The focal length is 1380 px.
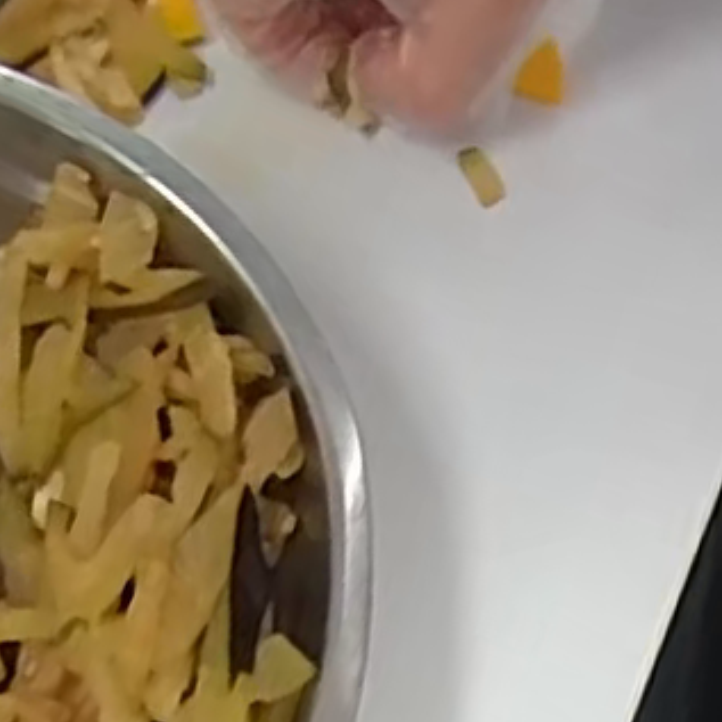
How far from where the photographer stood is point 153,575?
242mm

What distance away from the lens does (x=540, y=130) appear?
1.143ft

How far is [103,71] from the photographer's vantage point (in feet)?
1.165

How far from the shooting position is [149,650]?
23.5 centimetres

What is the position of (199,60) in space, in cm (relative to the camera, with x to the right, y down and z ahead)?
(-4.2, -7.8, 35.6)

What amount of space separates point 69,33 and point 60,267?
0.117 m

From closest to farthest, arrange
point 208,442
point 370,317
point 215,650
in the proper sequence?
point 215,650 → point 208,442 → point 370,317

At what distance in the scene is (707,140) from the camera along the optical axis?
13.82 inches

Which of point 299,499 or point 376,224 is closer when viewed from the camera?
point 299,499

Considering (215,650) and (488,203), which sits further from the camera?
(488,203)

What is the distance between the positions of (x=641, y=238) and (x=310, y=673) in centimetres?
15.1

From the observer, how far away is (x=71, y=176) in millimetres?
277

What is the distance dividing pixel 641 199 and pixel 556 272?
0.103 ft

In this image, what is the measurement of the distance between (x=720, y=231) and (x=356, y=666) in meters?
0.159

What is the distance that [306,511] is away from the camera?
0.264 metres

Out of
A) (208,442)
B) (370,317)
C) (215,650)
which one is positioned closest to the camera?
(215,650)

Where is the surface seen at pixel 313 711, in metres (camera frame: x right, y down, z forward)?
(-0.008, 0.060, 0.236)

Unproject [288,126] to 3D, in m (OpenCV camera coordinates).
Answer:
(-0.019, -0.060, 0.351)

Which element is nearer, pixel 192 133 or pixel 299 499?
pixel 299 499

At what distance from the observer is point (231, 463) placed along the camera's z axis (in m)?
0.258

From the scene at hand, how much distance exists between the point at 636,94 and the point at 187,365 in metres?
0.153

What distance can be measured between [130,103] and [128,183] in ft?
0.266

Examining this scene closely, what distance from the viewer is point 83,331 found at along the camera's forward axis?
27.1 centimetres
